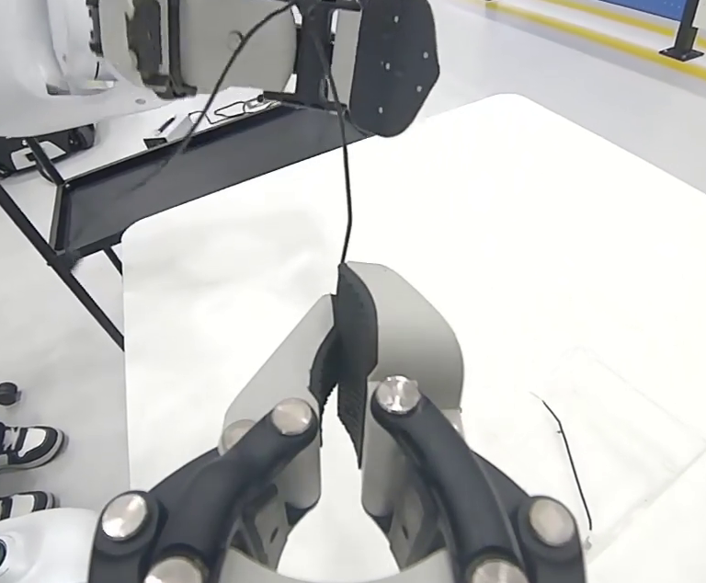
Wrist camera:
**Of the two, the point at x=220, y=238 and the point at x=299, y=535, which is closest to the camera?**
the point at x=299, y=535

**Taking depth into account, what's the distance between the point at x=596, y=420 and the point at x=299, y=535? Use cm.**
21.3 cm

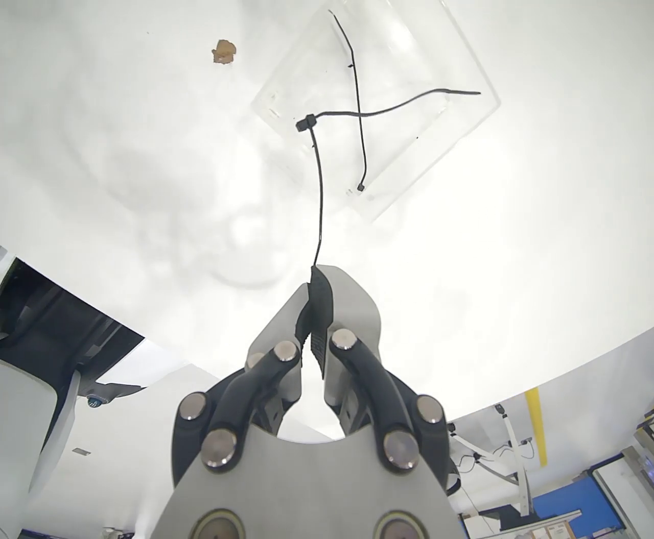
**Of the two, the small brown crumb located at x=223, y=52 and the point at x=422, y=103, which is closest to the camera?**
the small brown crumb located at x=223, y=52

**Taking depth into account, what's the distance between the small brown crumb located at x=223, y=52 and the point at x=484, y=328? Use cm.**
35.7 cm

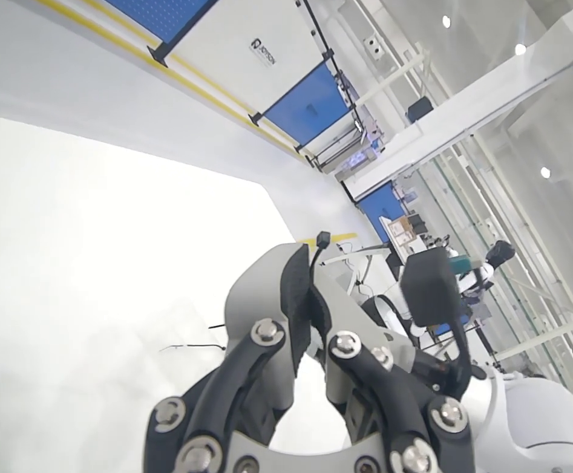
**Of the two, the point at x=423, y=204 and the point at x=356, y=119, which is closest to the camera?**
the point at x=356, y=119

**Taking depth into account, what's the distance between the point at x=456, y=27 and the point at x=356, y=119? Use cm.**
197.6 cm

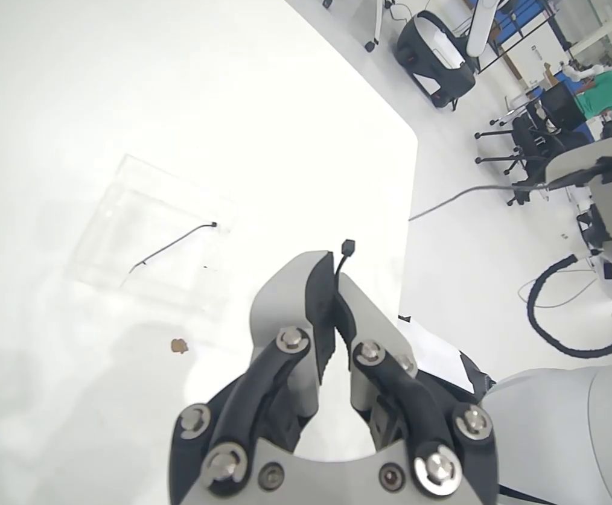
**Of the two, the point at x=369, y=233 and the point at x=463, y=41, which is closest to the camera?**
the point at x=369, y=233

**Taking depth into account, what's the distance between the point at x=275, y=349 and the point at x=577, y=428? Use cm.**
46.2 cm

